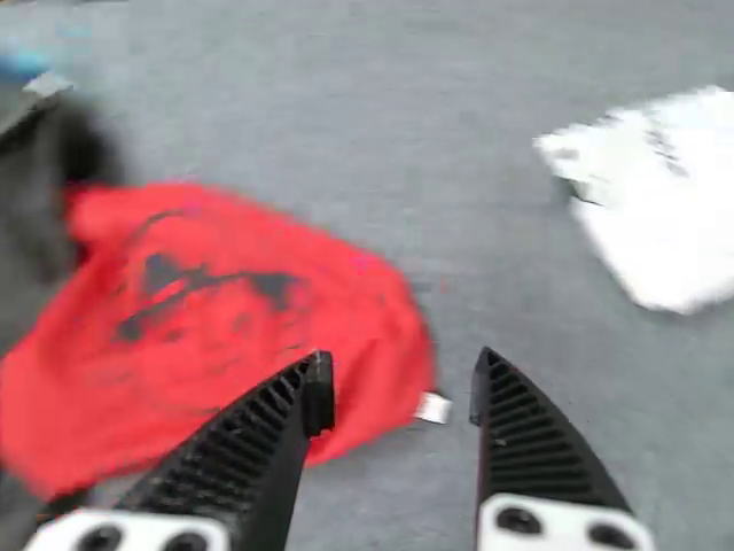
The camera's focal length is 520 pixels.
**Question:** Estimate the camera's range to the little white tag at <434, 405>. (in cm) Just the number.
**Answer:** 33.4

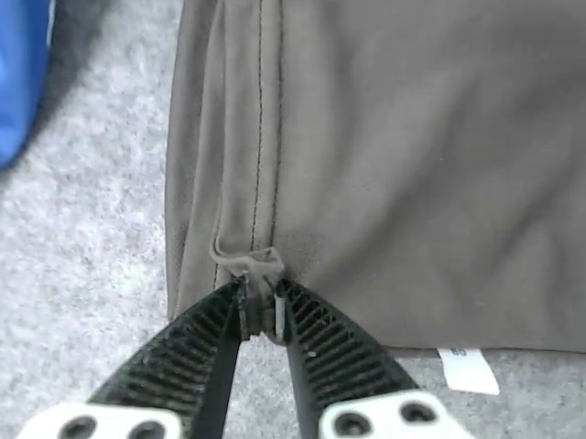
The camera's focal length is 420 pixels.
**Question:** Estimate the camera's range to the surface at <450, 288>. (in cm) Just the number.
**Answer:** 14.7

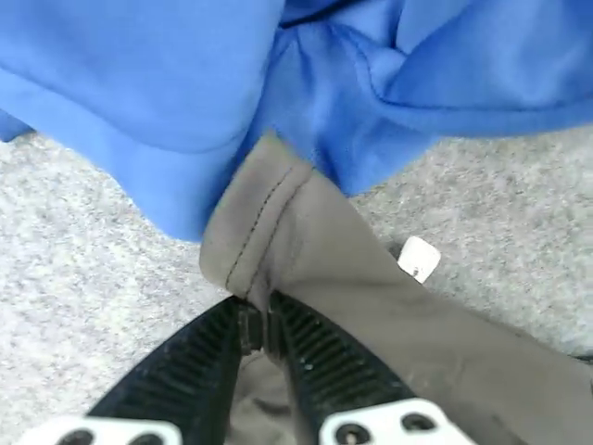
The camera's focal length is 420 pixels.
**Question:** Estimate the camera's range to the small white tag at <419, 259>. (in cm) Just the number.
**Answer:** 17.0

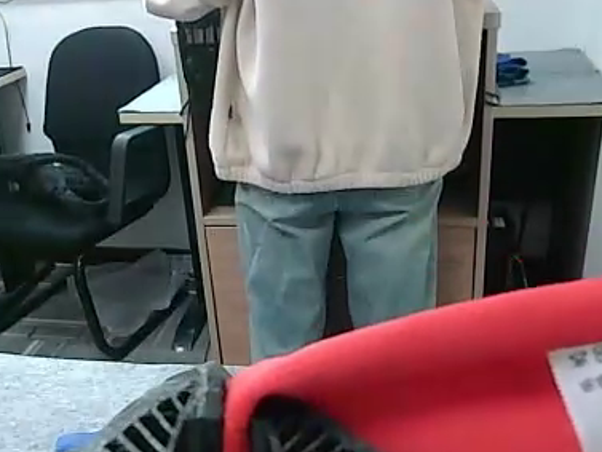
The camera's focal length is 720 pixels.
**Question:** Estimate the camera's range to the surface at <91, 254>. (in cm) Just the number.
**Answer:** 243.4

